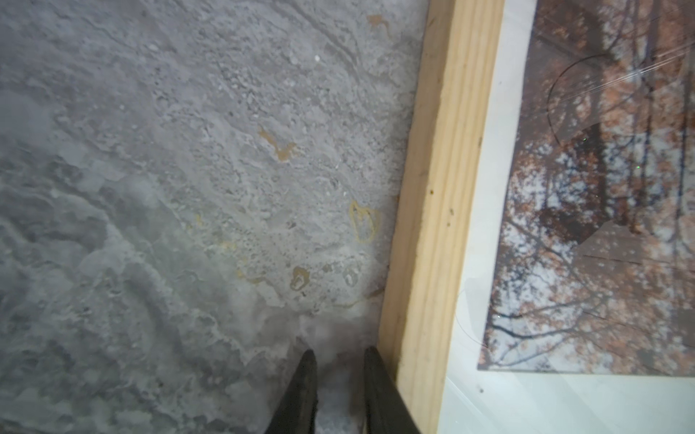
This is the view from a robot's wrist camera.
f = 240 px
Calculate the distance from the point at [601, 405] to the point at [512, 355]. A rough figure will do. Answer: The 3D distance between the point at [601, 405] and the point at [512, 355] comes to 0.06m.
For this image, determine the depth of the point at [245, 82]. A rough figure will do. Answer: Relative to the camera, the point at [245, 82] sits at a depth of 0.09m.
Tell me the distance between the point at [142, 20] and the point at [601, 292]. A rough figure will do. Answer: The point at [601, 292] lies at a distance from the point at [142, 20] of about 0.22m.
From where the camera stands, is the point at [601, 292] or the point at [208, 242] closer? Answer: Weighing the point at [601, 292] against the point at [208, 242] for camera distance, the nearer is the point at [208, 242].
